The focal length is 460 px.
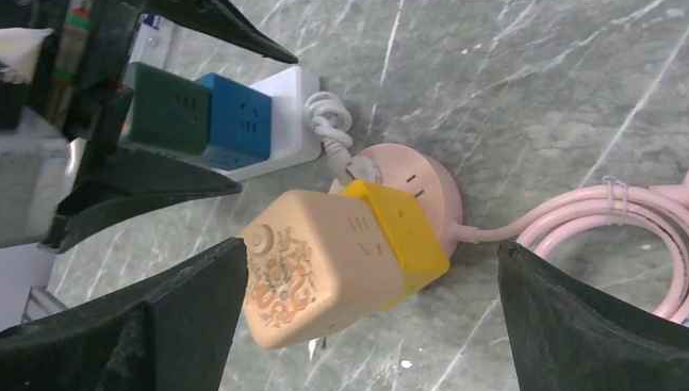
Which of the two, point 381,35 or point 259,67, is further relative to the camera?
point 259,67

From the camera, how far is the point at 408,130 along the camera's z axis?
0.352 m

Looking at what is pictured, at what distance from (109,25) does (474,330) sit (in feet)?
0.850

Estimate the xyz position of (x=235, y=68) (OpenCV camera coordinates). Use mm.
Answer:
(-115, -136, 504)

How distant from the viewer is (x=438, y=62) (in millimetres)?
345

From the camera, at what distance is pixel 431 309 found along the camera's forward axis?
1.034 feet

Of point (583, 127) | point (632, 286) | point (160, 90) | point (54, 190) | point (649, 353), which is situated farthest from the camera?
point (160, 90)

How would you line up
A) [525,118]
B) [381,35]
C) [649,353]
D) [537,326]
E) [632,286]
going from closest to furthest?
[649,353]
[537,326]
[632,286]
[525,118]
[381,35]

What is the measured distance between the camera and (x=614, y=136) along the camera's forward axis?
258 millimetres

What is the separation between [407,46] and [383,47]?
23 millimetres

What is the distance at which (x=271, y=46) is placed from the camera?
26.5cm

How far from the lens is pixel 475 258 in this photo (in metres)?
0.301

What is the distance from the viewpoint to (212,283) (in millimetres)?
125

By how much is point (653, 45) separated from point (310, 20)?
296 mm

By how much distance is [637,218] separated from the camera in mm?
209

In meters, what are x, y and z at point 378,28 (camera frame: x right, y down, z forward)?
(0.029, -0.141, 0.388)

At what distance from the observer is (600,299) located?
8.9 centimetres

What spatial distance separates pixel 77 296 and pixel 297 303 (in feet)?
1.844

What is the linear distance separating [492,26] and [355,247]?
0.683 ft

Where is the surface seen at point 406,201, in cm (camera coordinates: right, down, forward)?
(3.9, 0.4, 28.5)

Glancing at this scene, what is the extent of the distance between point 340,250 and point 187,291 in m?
0.095

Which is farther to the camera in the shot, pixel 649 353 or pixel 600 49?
pixel 600 49

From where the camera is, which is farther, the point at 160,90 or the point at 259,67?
the point at 259,67
